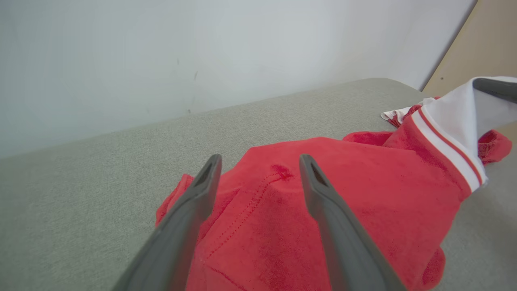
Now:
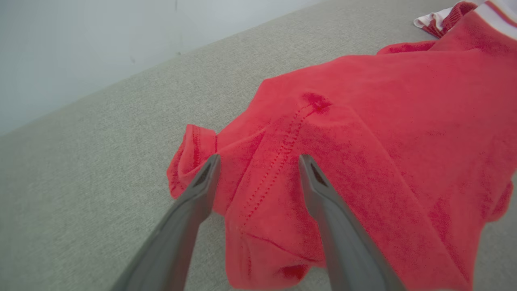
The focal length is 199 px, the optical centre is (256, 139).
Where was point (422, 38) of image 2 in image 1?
[386, 128]
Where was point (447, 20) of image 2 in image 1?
[406, 117]
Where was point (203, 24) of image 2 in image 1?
[214, 92]
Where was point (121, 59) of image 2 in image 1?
[138, 109]
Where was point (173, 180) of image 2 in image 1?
[161, 219]
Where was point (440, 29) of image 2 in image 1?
[400, 122]
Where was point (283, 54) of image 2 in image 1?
[273, 127]
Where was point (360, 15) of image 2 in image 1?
[339, 104]
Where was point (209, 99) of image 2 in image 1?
[205, 155]
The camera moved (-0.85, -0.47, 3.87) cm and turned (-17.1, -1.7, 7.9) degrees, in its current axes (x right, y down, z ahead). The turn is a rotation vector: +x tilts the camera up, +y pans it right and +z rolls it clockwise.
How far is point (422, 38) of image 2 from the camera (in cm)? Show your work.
Match in image 1: (386, 128)
Lens distortion: too large to triangulate
Depth by eye ≈ 25.9 cm
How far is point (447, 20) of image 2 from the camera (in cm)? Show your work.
Match in image 1: (406, 117)
Lens distortion: too large to triangulate
Depth by eye ≈ 24.3 cm
